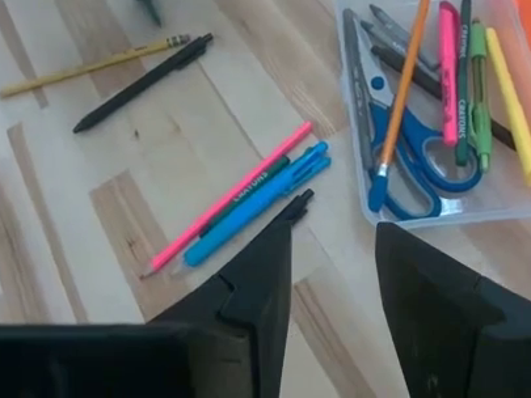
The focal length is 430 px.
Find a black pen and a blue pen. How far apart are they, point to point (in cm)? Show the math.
Black pen: pixel (194, 50), depth ≈ 37.5 cm
Blue pen: pixel (314, 161), depth ≈ 31.9 cm
Difference in the image plane ≈ 14.2 cm
Depth difference = 37.5 - 31.9 = 5.6 cm
Distance = sqrt(difference in the image plane^2 + depth difference^2) = sqrt(14.2^2 + 5.6^2) = 15.3 cm
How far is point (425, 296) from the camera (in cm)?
7.5
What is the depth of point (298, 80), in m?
0.358
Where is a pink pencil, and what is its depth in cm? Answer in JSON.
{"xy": [163, 258], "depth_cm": 30.9}
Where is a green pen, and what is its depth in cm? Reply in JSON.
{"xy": [480, 110], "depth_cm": 30.3}
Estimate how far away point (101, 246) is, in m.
0.323
